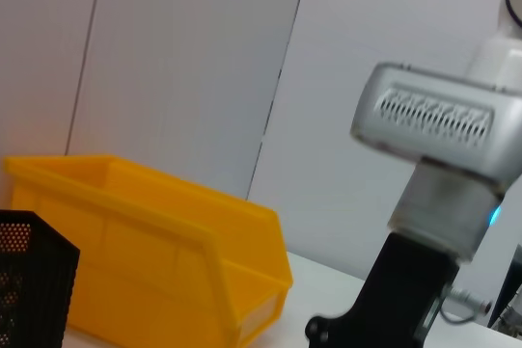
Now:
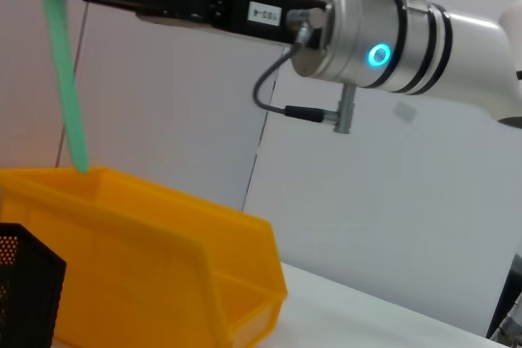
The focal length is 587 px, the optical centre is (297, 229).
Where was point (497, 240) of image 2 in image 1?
[500, 231]
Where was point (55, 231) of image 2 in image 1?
[66, 219]
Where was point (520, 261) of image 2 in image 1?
out of view
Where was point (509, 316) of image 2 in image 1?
[510, 306]
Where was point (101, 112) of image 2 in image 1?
[110, 100]
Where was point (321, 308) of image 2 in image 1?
[325, 297]
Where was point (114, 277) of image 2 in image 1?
[124, 264]
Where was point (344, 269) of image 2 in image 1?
[348, 258]
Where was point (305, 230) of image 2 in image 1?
[309, 219]
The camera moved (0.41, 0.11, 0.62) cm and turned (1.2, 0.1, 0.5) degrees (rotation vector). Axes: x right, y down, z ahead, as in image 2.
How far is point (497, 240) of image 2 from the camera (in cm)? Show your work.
Same point in image 1: (500, 231)
Lens distortion: small
With the camera's turn undone = (500, 231) rotated by (-1.2, -0.1, -0.5) degrees = (499, 242)
Shift in x = 499 - 497 = 2 px, too small to triangulate
Depth by eye: about 81.7 cm
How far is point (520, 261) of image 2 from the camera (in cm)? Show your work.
Same point in image 1: out of view, so can't triangulate
Depth by eye: about 203.7 cm
